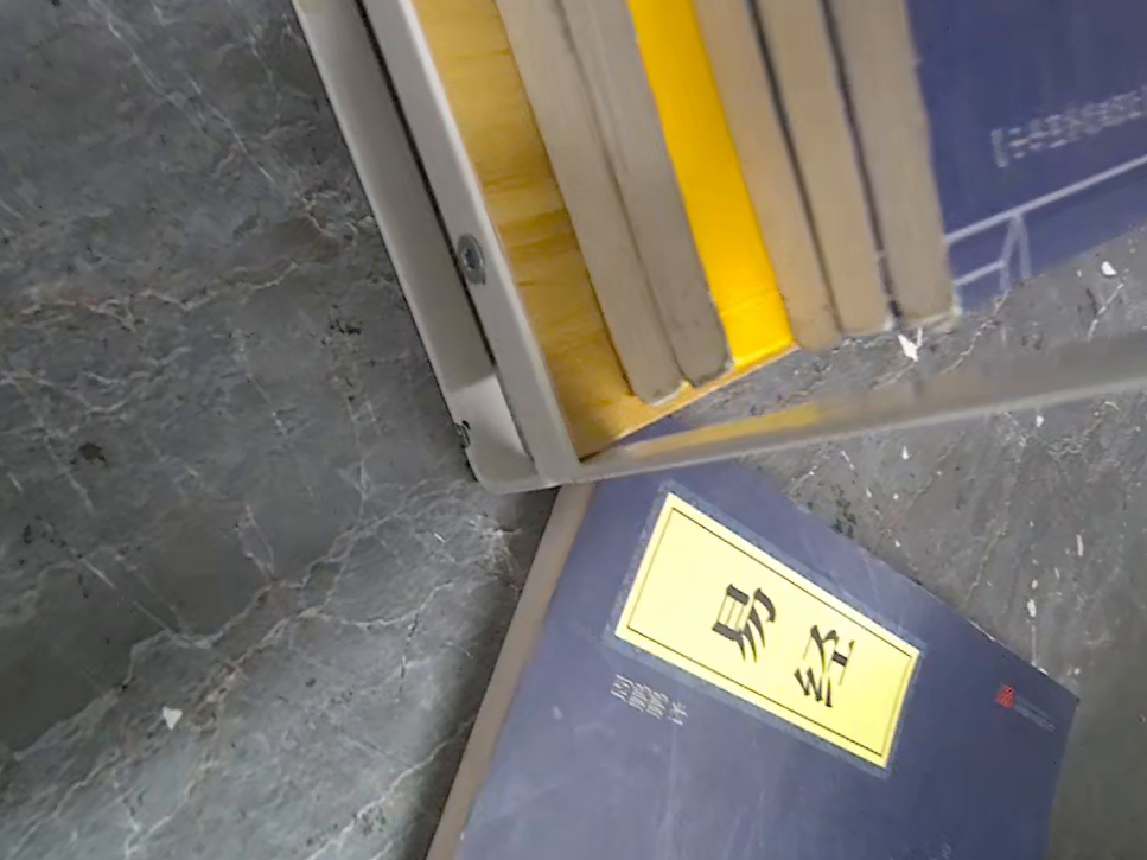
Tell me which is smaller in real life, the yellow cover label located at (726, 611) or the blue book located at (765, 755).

The yellow cover label.

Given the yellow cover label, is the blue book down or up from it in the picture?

Down.

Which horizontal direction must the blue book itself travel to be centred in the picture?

Left.

